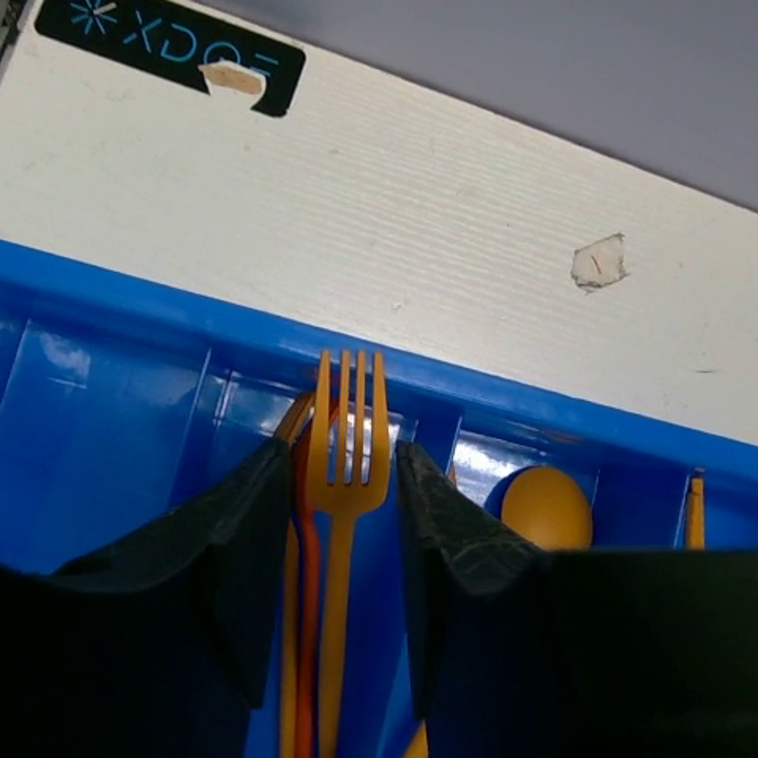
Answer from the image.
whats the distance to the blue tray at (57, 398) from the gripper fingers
0.147 metres
